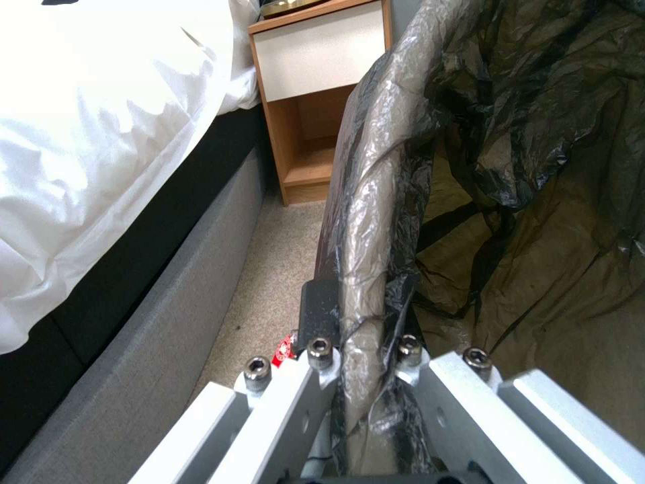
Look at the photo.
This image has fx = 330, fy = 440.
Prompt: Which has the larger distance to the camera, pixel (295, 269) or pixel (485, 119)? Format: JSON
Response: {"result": "pixel (295, 269)"}

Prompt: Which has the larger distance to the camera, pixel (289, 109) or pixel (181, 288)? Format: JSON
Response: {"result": "pixel (289, 109)"}

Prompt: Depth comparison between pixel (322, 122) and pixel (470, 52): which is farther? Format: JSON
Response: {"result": "pixel (322, 122)"}

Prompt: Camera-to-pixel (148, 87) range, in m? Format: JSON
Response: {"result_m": 0.529}

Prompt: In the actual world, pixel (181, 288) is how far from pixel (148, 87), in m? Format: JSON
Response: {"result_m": 0.278}

